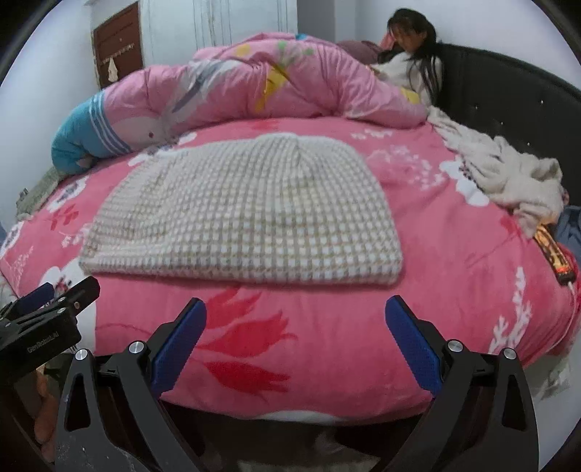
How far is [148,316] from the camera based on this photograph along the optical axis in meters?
0.21

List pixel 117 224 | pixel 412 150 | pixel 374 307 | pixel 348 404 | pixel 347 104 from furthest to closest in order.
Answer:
pixel 347 104
pixel 412 150
pixel 117 224
pixel 374 307
pixel 348 404

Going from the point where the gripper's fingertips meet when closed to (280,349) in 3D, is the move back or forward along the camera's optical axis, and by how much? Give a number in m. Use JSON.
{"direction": "forward", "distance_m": 0.052}

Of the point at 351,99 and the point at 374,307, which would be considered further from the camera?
the point at 351,99

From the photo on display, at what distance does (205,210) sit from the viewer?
0.26 m

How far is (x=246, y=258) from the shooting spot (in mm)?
223

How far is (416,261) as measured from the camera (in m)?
0.23

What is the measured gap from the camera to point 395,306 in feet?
0.34

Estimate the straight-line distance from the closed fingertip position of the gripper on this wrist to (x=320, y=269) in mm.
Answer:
90

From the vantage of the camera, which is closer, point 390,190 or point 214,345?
point 214,345

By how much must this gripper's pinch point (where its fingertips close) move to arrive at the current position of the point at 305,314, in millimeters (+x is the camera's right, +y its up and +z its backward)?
(12, -35, -73)

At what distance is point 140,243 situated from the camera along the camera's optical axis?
0.848 ft

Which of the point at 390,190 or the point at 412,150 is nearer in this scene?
the point at 390,190

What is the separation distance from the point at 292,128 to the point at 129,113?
1.871 feet

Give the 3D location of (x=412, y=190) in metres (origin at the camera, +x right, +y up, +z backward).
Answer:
(0.205, 0.081, -0.338)

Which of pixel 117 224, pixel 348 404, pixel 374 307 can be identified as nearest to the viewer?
pixel 348 404

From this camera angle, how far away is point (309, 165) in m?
0.31

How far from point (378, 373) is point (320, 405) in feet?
0.19

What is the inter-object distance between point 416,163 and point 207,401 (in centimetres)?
53.3

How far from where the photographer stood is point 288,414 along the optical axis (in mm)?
155

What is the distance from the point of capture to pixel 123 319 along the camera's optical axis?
7.94 inches

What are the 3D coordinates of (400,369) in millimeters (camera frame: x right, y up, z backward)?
(95, -116, -156)

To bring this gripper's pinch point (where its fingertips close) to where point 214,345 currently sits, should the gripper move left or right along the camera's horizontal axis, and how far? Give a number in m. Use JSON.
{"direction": "left", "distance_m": 0.075}

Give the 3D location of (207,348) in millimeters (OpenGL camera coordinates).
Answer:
(-82, -105, -185)

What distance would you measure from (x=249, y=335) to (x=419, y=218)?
0.882ft

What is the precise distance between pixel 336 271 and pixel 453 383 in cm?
16.9

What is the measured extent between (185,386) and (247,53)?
835 millimetres
